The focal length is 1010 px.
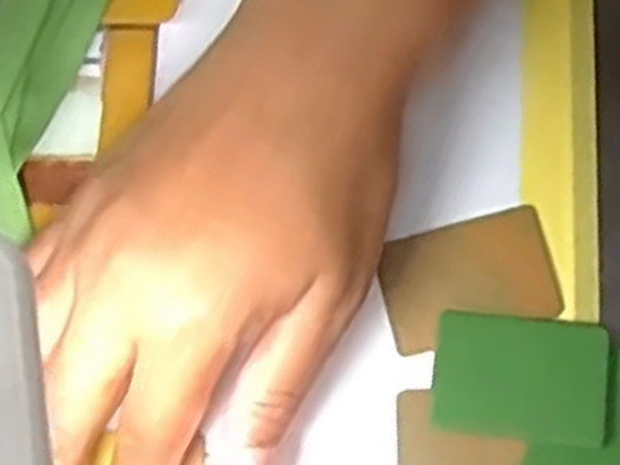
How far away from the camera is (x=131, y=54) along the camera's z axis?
0.332 metres

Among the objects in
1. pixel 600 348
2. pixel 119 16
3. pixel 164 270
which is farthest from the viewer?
pixel 119 16

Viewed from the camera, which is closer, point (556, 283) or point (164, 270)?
point (164, 270)

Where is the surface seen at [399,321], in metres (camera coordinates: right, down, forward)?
(0.028, 0.027, 0.313)

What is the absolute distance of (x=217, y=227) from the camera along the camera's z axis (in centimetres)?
26.5

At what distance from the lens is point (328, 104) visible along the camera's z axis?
269 mm

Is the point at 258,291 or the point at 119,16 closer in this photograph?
the point at 258,291

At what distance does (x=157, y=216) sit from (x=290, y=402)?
0.062 meters

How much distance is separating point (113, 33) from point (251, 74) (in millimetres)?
81

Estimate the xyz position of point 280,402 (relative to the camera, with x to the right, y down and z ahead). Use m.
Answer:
(-0.008, 0.045, 0.280)

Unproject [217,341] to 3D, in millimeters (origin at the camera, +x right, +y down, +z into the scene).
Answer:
(-23, 27, 264)

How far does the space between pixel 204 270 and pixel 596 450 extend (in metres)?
0.128

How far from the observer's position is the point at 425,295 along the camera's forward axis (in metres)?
0.311

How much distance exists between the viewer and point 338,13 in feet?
0.878

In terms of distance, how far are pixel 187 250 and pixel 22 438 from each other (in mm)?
91

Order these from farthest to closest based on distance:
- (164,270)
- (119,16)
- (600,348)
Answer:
(119,16)
(600,348)
(164,270)

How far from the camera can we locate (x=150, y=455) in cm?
28.2

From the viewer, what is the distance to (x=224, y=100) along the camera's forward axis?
0.273 m

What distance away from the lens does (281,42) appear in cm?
27.1

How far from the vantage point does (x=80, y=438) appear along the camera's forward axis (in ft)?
0.920

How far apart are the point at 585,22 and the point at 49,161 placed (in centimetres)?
17.9

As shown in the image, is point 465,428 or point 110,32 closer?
point 465,428
